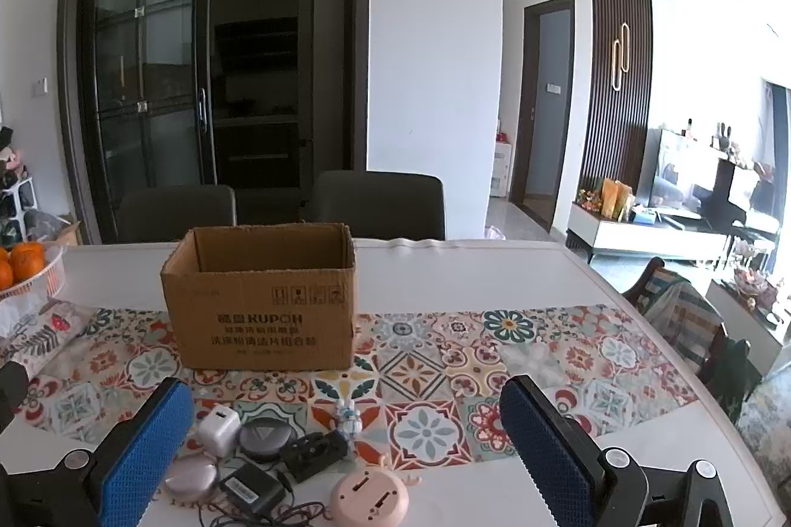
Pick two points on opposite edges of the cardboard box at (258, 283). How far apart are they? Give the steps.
Physical size ≈ 20.5 cm
Opposite edges: (257, 226), (260, 370)
Apparent size = √((260 − 257)² + (370 − 226)²) = 144 px
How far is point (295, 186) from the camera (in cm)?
189.8
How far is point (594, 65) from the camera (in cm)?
194.8
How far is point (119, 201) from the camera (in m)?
1.787
